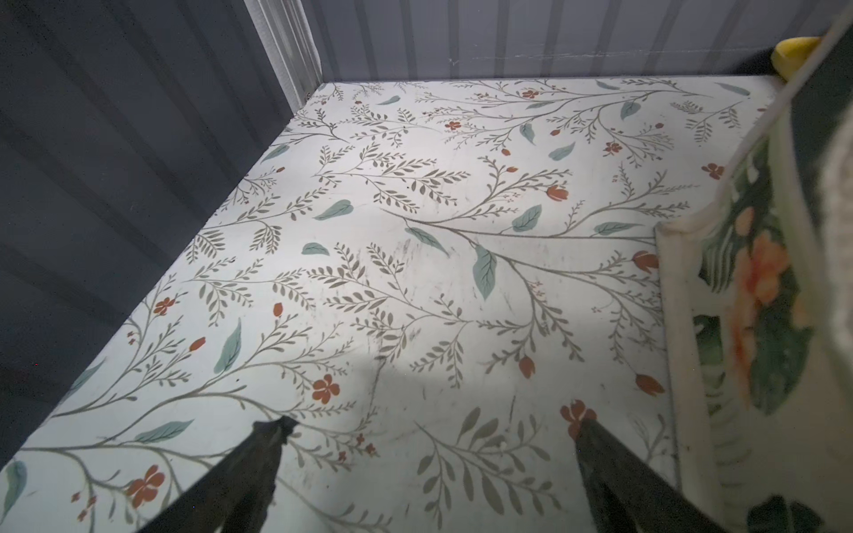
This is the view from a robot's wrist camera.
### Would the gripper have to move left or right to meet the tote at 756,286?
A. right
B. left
A

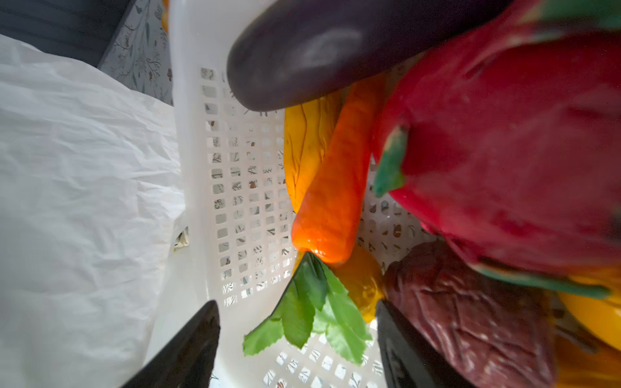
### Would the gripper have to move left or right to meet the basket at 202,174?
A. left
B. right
A

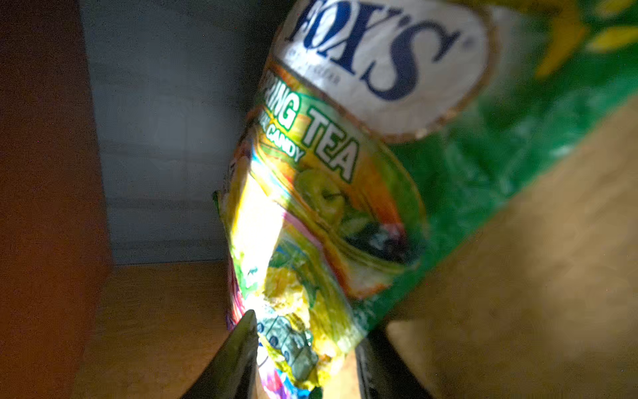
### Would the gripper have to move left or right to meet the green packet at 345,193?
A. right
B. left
A

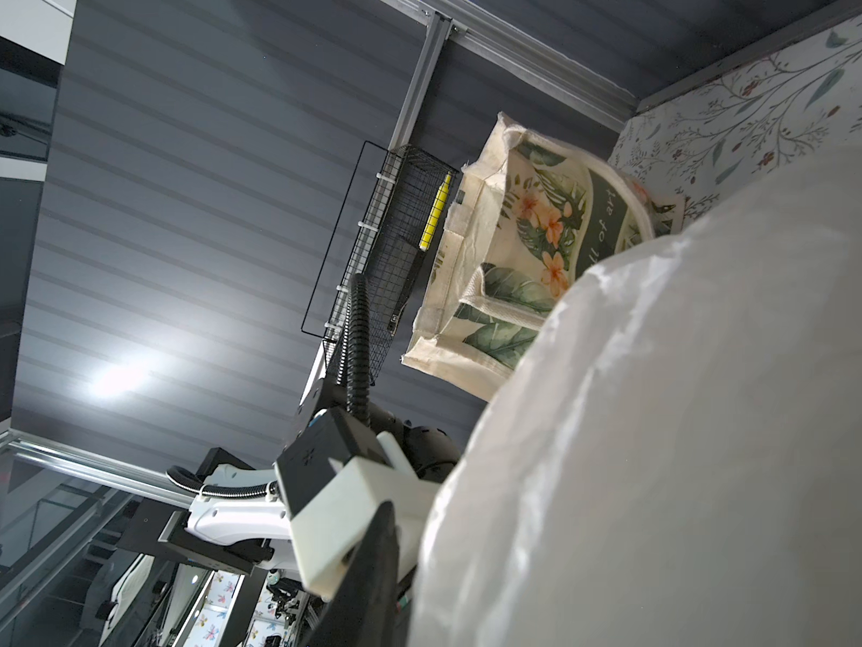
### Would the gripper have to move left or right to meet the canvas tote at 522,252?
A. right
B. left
A

